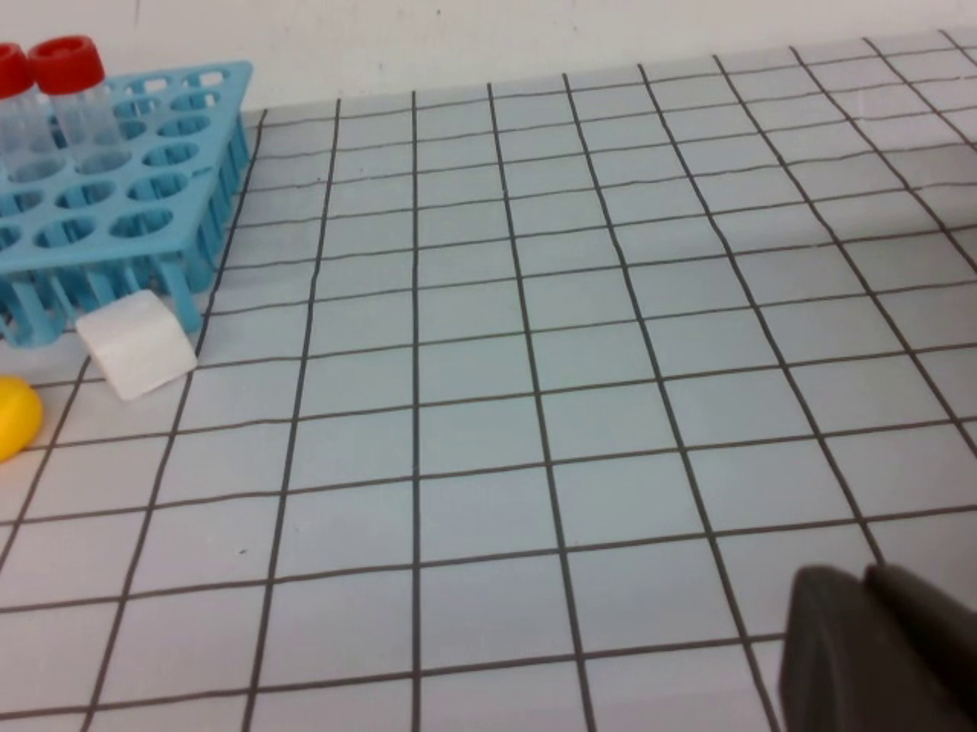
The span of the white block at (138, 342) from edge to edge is 3.4cm.
